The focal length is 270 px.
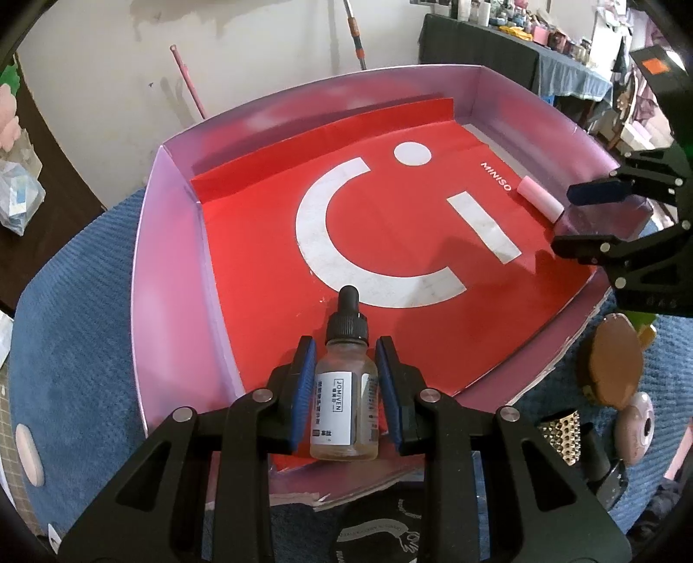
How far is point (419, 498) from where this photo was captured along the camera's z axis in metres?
0.08

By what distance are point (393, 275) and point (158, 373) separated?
130 millimetres

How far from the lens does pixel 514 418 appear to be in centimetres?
6.0

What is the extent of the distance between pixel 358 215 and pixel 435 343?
97 mm

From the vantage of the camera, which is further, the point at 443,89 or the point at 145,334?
the point at 443,89

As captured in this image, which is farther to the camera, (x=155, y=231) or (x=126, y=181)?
(x=126, y=181)

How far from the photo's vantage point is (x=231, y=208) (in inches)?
7.48

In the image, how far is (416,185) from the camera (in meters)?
0.19

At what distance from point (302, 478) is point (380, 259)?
5.08 inches

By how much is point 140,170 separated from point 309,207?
1281mm

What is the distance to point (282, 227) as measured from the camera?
0.18 m

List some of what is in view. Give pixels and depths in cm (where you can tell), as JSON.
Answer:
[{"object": "pink box", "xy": [173, 269], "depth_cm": 12.1}, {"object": "round pinkish case", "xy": [637, 426]}, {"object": "brown compact", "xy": [611, 359]}, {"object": "blue textured cloth", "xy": [73, 346]}, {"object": "clear dropper bottle", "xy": [344, 407]}]

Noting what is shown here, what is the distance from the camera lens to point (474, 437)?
6.1 cm

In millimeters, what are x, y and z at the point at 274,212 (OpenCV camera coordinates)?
(-50, -47, 185)

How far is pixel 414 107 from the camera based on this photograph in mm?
206

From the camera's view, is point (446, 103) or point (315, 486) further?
point (446, 103)

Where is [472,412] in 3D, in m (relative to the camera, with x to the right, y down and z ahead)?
(0.041, 0.043, 0.070)

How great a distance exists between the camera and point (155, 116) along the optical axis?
77.0cm
